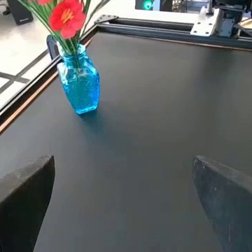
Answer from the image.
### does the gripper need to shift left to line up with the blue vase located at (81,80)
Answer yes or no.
yes

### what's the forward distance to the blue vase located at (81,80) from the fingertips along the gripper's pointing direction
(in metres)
approx. 0.317 m

